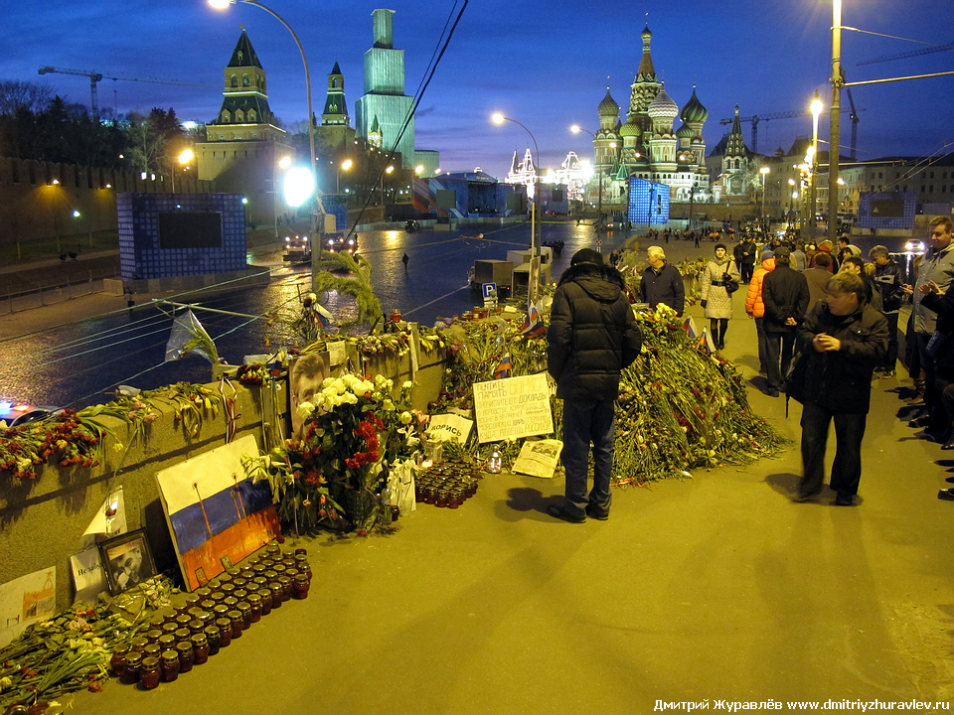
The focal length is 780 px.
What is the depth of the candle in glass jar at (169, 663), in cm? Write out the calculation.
Endpoints: (169, 649), (171, 681)
Actual size ≈ 15.7 cm
Size in pixels = sqrt((171 - 169)^2 + (681 - 649)^2) = 32 px
Depth = focal length * actual size / size in pixels = 780 * 15.7 / 32 = 382.7 cm
